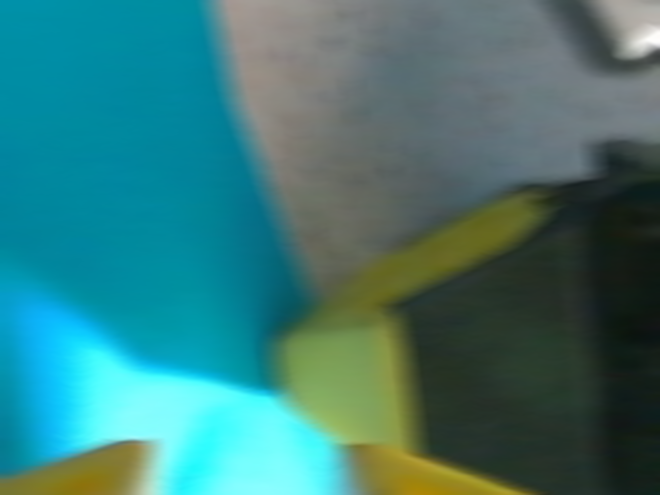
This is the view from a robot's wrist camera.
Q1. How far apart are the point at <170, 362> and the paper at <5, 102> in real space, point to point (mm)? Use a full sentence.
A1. The distance of the point at <170, 362> from the paper at <5, 102> is about 58 mm.

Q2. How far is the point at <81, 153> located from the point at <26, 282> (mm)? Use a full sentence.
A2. The 3D distance between the point at <81, 153> and the point at <26, 282> comes to 27 mm.

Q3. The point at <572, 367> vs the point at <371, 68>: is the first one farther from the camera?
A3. no

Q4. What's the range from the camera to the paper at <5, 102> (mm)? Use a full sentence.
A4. By my estimate, the paper at <5, 102> is 137 mm from the camera.

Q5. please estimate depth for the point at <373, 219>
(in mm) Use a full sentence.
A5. From where the picture was taken, the point at <373, 219> is about 202 mm away.

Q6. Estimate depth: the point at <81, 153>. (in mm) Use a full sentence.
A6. The z-distance from the camera to the point at <81, 153> is 149 mm.

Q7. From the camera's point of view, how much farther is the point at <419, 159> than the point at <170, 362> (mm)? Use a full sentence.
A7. The distance from the camera to the point at <419, 159> exceeds that to the point at <170, 362> by 53 mm.

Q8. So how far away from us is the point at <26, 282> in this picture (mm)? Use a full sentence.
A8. Measured from the camera, the point at <26, 282> is 136 mm away.

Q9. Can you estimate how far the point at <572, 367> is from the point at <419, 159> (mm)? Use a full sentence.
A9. The distance from the point at <419, 159> to the point at <572, 367> is 80 mm.

